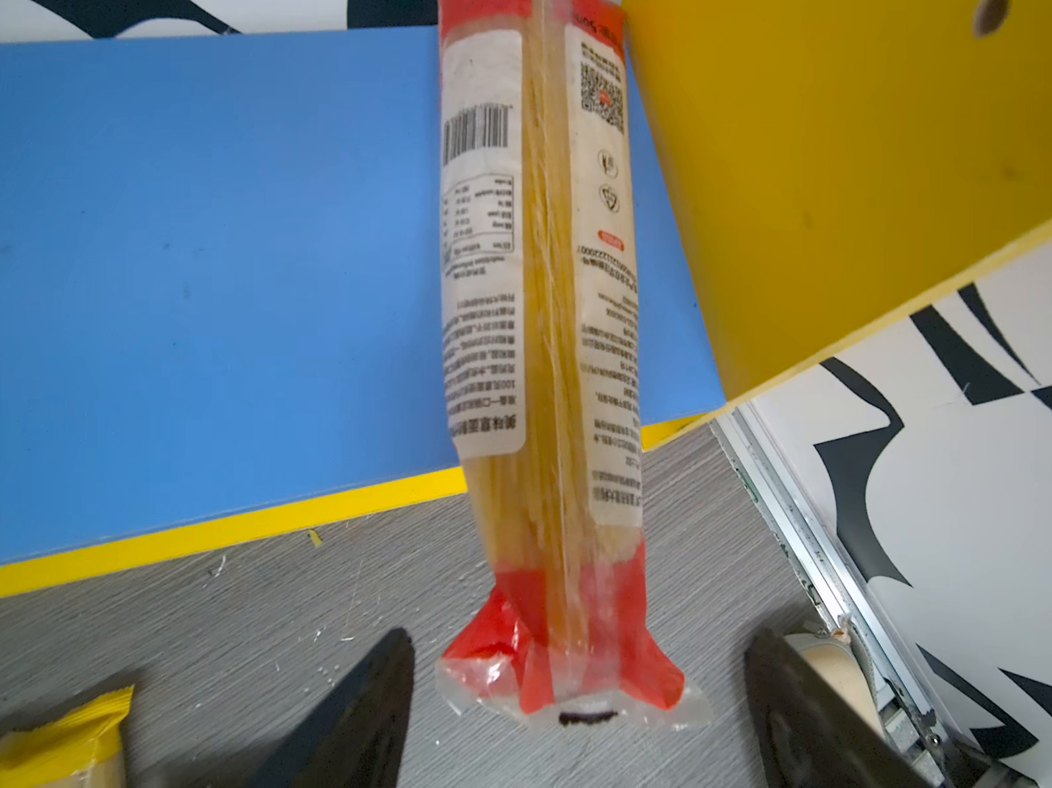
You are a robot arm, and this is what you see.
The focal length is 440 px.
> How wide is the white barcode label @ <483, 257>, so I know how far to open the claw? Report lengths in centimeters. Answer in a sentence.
To fit around the white barcode label @ <483, 257>, the fingers should spread 2.9 cm.
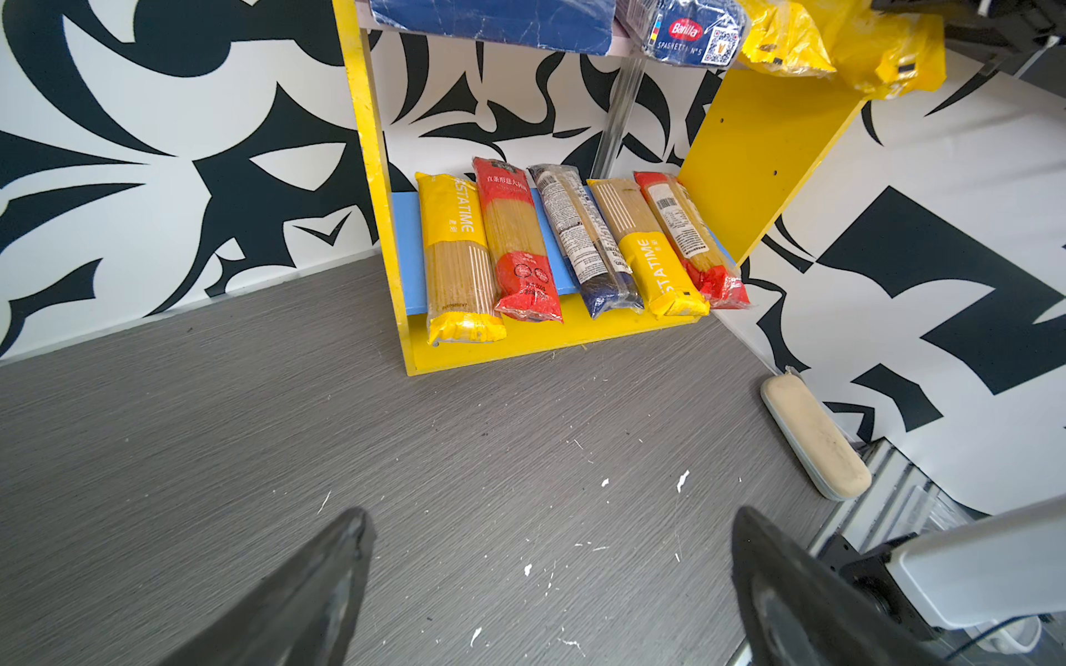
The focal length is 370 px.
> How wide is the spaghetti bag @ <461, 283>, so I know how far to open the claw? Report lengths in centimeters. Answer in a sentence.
To fit around the spaghetti bag @ <461, 283>, the fingers should spread 7.5 cm.
